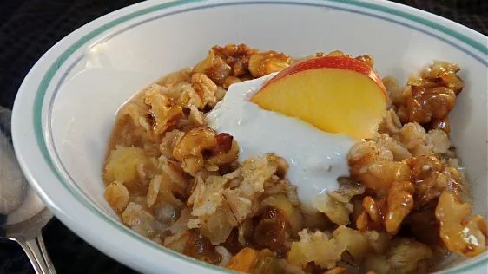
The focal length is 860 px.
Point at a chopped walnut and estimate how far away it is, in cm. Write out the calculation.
Location: (431, 96)
Endpoints: (415, 121), (453, 64)
Size in the image = √((453 − 415)² + (121 − 64)²) = 69 px
True size ≈ 2.7 cm
Depth = focal length × true size / size in the image = 860 × 2.7 / 69 = 33.7 cm
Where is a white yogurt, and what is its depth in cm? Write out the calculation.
Location: (283, 140)
Endpoints: (220, 101), (347, 174)
Size in the image = √((347 − 220)² + (174 − 101)²) = 146 px
True size ≈ 5.2 cm
Depth = focal length × true size / size in the image = 860 × 5.2 / 146 = 30.6 cm
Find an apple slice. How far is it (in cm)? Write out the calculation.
Location: (327, 94)
Endpoints: (261, 88), (385, 101)
Size in the image = √((385 − 261)² + (101 − 88)²) = 125 px
True size ≈ 4.5 cm
Depth = focal length × true size / size in the image = 860 × 4.5 / 125 = 31.0 cm
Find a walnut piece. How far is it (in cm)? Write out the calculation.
Location: (461, 226)
Endpoints: (440, 195), (479, 253)
Size in the image = √((479 − 440)² + (253 − 195)²) = 70 px
True size ≈ 2.2 cm
Depth = focal length × true size / size in the image = 860 × 2.2 / 70 = 27.0 cm
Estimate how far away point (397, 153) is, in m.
0.317
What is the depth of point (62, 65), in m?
0.332
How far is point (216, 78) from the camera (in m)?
0.360
